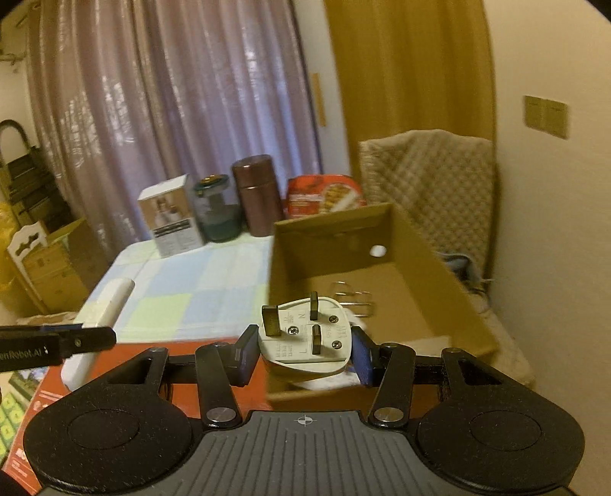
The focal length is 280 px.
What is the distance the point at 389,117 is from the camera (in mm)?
713

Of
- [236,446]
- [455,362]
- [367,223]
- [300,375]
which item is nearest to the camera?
[236,446]

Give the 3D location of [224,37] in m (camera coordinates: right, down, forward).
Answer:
(-0.431, -1.148, 1.203)

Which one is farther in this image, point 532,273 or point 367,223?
point 532,273

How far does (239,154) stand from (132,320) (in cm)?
121.4

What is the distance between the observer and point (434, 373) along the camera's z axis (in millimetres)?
82

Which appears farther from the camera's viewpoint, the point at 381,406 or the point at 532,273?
the point at 532,273

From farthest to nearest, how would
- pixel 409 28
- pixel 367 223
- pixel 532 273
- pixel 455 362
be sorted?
1. pixel 532 273
2. pixel 409 28
3. pixel 367 223
4. pixel 455 362

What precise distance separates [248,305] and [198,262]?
0.244 m

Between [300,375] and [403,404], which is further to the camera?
[300,375]

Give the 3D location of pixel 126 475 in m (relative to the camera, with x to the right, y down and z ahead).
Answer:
(-0.032, 0.040, 0.031)

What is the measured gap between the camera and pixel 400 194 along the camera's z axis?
757mm

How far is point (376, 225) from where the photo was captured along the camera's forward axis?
51.2 cm

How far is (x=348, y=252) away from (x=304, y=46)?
119.0 centimetres

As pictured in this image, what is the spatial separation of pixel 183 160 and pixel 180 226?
99.6 cm

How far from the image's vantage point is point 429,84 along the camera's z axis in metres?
0.665

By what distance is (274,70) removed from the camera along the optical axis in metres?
1.340

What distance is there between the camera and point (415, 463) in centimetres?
3.9

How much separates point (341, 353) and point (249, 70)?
1.561 metres

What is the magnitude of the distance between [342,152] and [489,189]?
0.474 m

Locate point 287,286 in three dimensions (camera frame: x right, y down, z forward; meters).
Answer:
(-0.032, 0.066, 0.491)

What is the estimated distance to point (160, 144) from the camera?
1422 millimetres

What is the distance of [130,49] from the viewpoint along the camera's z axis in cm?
112.2
